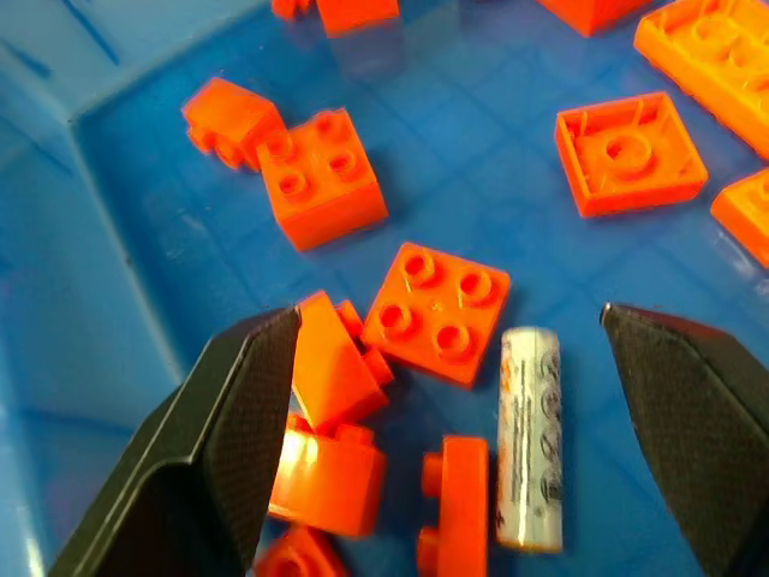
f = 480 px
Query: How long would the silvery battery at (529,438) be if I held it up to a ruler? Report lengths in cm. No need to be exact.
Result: ~5 cm
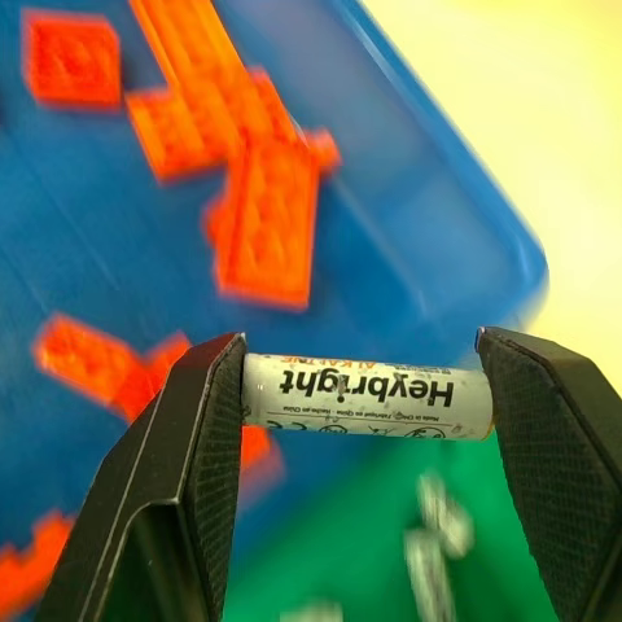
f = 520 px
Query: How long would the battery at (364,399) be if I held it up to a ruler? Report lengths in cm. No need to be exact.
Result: ~5 cm
